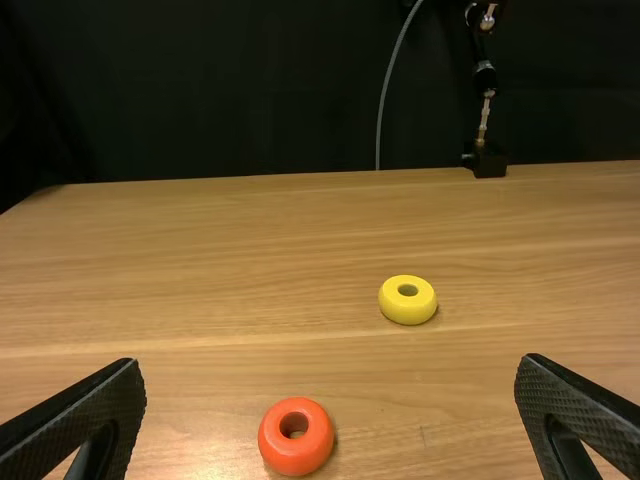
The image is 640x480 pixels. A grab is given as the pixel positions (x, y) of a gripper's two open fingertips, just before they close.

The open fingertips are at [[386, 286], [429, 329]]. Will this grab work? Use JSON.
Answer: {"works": true}

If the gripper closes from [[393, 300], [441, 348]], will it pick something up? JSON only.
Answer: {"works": false, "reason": "finger_hits_object"}

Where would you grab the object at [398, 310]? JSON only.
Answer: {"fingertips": [[365, 300], [448, 312]]}

